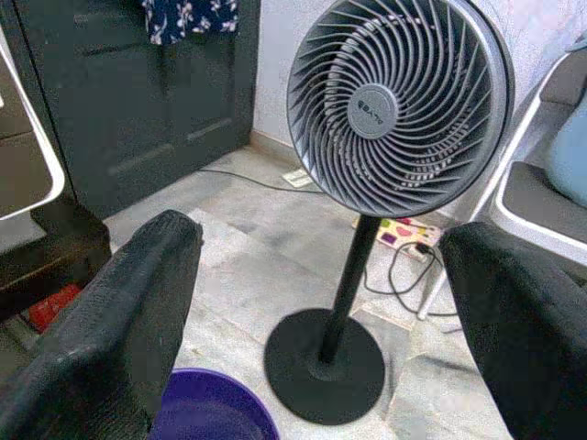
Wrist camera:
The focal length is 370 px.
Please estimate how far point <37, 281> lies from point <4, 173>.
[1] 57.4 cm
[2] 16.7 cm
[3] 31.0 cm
2

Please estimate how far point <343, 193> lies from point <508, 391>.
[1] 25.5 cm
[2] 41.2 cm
2

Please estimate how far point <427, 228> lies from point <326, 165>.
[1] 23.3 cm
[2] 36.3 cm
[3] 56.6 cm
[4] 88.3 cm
4

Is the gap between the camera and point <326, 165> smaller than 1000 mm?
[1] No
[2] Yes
2

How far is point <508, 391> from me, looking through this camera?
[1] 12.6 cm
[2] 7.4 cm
2

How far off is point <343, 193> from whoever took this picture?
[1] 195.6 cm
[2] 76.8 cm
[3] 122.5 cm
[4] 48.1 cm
4

